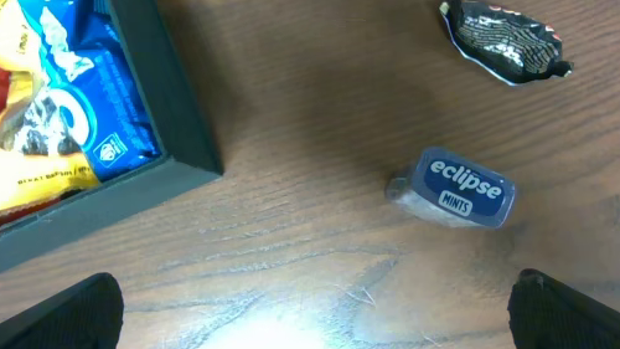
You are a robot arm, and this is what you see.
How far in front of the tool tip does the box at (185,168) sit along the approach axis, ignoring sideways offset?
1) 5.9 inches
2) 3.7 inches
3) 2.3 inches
2
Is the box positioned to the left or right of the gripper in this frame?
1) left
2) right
1
